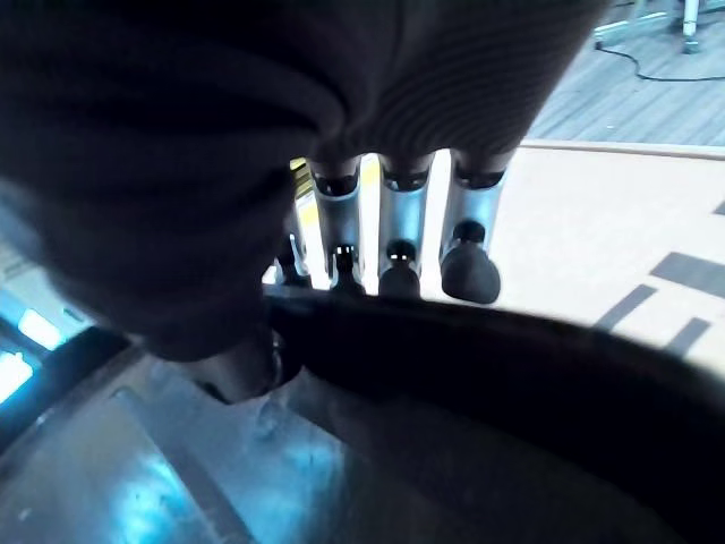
Of the spot at pixel <196, 458> and the spot at pixel <219, 339>, the one farther from the camera is the spot at pixel <196, 458>.
Of the spot at pixel <484, 231> and the spot at pixel <628, 349>, the one farther from the camera is the spot at pixel <484, 231>.
The estimated depth of the spot at pixel <269, 358> from the camera is 103mm.
